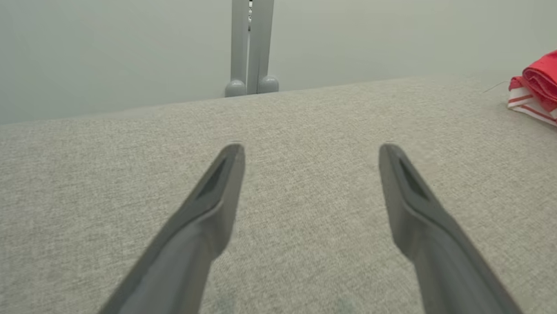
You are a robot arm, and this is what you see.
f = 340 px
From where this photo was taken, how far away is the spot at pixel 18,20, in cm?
44.7
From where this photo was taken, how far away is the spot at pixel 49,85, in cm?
50.7
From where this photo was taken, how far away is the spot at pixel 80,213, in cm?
16.8
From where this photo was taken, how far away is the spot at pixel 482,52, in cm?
86.1
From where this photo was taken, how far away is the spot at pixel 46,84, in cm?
50.6
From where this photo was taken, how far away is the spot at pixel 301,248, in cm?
16.1
